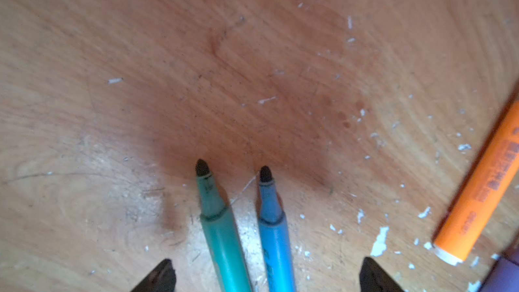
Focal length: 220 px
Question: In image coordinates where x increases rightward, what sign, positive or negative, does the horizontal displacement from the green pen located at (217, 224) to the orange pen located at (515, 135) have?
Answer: Positive.

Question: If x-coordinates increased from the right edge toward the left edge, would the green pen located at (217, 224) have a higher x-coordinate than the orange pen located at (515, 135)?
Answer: Yes.

